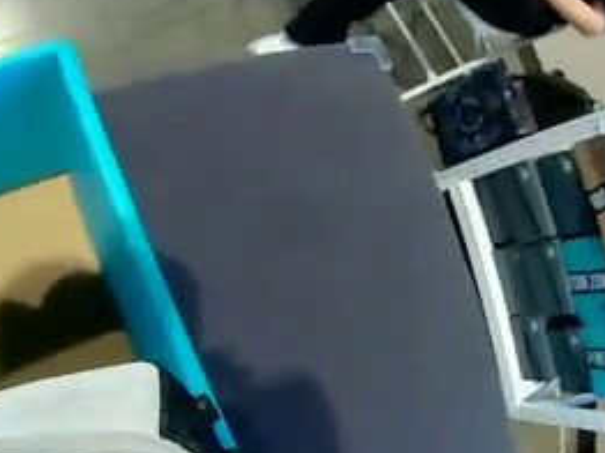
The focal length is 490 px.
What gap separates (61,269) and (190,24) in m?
1.174

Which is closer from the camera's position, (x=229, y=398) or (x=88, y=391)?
(x=88, y=391)

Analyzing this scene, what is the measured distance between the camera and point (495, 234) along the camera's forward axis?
1382 millimetres

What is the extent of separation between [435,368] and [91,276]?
0.308 meters

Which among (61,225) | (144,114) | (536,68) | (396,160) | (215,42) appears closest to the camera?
(61,225)

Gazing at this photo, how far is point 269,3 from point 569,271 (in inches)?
45.81

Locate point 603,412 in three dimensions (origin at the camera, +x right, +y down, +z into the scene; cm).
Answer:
(83.2, 43.9, 106.8)

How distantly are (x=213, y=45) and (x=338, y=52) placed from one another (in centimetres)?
94.9

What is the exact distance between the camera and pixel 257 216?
0.383m

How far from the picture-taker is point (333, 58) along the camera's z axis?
461 millimetres

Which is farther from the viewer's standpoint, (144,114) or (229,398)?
(144,114)

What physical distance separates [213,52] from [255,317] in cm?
111.4

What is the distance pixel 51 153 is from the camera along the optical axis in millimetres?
284

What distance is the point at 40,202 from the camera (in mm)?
308

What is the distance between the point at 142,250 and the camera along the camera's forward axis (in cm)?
20.2

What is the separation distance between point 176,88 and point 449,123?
1276 mm

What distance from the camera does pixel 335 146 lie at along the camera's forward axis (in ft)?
1.416

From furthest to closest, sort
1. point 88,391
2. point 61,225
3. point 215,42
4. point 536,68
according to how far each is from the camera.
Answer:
point 536,68
point 215,42
point 61,225
point 88,391

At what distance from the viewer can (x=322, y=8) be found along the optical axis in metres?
1.241

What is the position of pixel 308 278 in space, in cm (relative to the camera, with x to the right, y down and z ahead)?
(0.5, 4.2, 38.9)

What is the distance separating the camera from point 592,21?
104.6 centimetres

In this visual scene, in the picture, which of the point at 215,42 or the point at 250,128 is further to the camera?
the point at 215,42

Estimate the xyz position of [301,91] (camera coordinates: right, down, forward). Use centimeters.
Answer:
(0.0, -12.4, 43.2)
